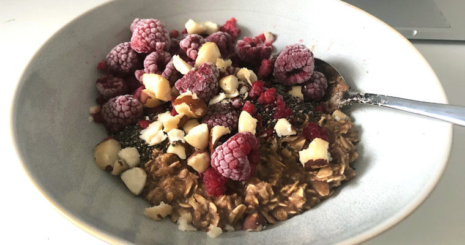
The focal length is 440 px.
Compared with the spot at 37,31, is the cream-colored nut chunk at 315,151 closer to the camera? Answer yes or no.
Yes.
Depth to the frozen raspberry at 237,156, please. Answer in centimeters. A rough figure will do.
18 cm.
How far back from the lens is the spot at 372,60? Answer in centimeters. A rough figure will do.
22 cm.
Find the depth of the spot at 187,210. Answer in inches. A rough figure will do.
7 in.
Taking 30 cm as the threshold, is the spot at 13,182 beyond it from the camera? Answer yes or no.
No.
